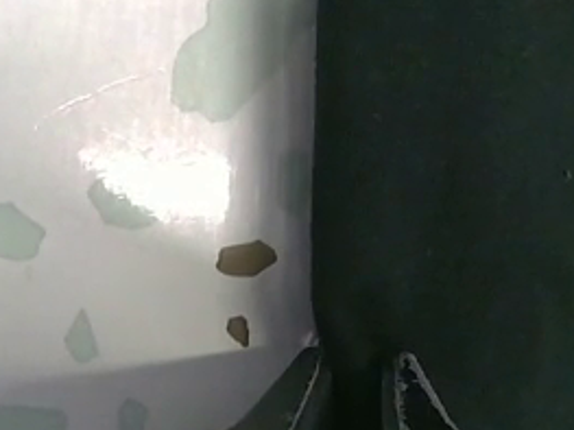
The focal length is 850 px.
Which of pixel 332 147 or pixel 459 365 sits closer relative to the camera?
pixel 332 147

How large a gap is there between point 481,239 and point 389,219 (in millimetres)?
22

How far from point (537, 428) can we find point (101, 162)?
0.110 meters

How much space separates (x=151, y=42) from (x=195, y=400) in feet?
0.189

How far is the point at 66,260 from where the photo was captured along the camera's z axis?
4.90 inches

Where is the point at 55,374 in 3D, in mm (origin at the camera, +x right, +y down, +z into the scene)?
(-33, 23, 129)

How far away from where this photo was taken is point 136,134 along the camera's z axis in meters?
0.124

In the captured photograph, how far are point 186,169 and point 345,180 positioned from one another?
2.6cm

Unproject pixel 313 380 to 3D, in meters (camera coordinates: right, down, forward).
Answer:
(0.004, 0.025, 0.129)

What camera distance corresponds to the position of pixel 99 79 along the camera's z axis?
4.70 inches

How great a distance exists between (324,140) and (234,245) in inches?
0.86

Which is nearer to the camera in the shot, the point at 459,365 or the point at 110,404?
the point at 110,404

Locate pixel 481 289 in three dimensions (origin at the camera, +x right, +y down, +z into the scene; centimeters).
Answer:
(3.7, 1.4, 15.8)

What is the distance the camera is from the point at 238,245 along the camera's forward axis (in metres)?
0.137

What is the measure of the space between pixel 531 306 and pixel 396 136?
0.051m

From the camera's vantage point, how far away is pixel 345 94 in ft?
0.438

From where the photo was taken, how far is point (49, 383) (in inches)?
5.05

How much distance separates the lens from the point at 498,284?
0.159 meters

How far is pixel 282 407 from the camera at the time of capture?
0.378 ft

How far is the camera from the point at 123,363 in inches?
5.25
